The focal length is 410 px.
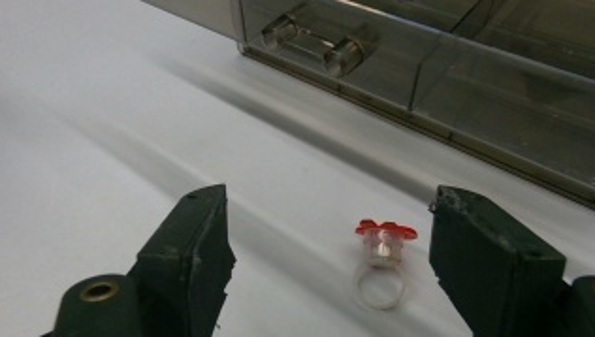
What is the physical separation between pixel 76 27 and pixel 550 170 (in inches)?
13.11

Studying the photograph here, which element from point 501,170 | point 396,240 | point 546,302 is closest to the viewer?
point 546,302

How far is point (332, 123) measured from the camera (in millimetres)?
236

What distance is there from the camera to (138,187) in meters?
0.203

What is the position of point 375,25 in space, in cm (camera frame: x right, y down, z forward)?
(2.3, -4.2, 12.1)

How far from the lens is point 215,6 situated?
161mm

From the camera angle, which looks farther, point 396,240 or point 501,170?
point 501,170

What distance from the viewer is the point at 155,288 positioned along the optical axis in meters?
0.062

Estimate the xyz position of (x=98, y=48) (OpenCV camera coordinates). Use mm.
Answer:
(-142, -86, 296)

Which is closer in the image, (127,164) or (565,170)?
(565,170)

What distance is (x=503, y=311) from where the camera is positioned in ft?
0.213

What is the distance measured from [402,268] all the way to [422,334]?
0.093 ft

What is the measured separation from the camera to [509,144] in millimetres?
117

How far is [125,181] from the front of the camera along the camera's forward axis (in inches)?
8.10

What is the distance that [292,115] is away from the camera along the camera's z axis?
0.241m

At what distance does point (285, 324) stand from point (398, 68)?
0.101 m

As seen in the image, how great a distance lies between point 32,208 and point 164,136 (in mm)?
73

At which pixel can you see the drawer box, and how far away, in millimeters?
(511, 57), 102 millimeters
